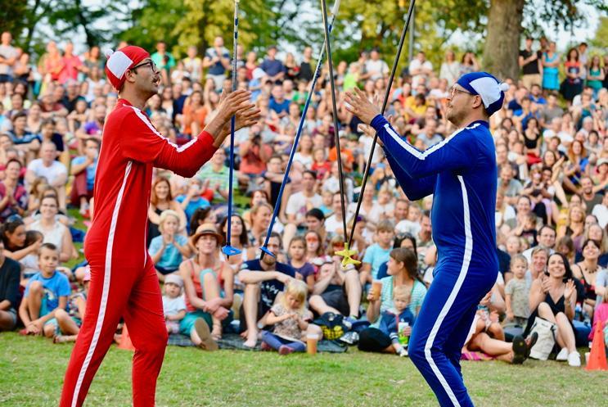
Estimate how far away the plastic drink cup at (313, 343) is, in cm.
883.6
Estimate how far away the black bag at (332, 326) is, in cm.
923.4
